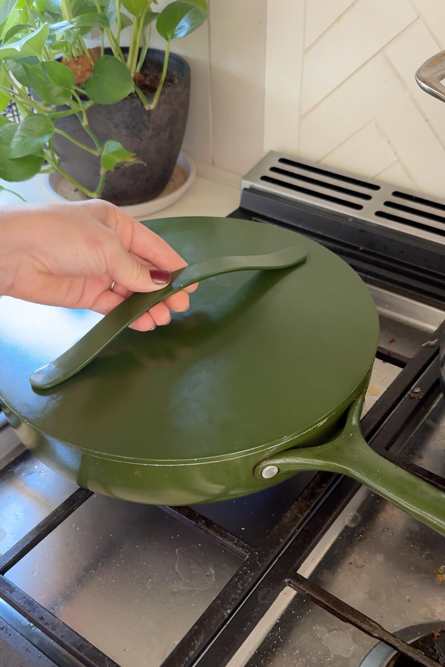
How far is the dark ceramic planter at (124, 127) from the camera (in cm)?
73.8
